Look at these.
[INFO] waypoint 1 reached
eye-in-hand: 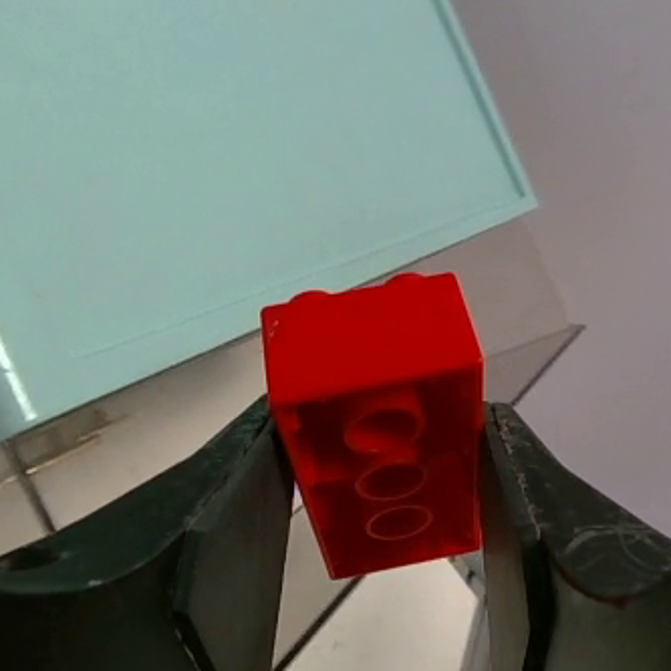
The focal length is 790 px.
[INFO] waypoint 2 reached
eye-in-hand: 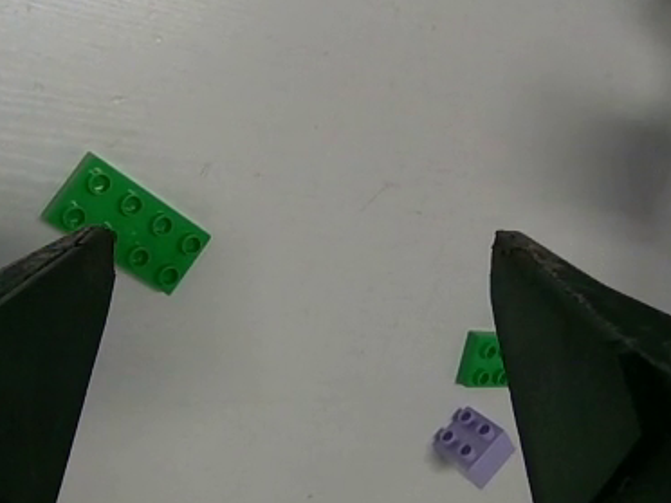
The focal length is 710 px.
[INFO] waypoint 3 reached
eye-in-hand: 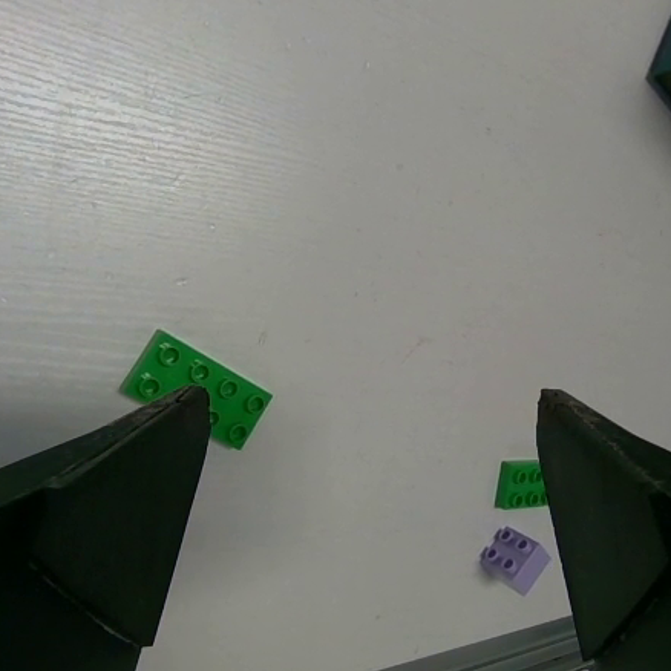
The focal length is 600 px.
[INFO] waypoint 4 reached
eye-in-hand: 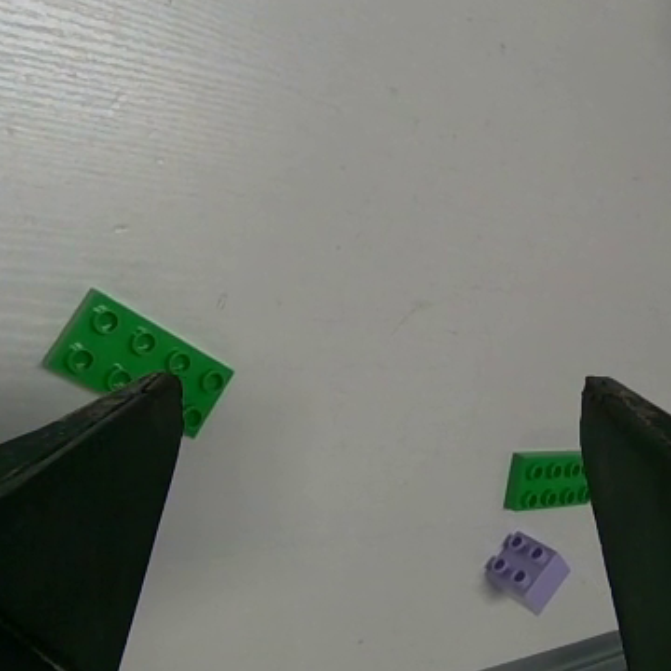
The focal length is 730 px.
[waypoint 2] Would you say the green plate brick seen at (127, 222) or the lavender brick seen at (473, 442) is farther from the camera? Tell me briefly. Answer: Probably the lavender brick.
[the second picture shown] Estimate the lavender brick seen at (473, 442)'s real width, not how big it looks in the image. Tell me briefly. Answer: I'd put it at 3.6 centimetres.
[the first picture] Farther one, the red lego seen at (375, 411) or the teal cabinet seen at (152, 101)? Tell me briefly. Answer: The teal cabinet, by depth.
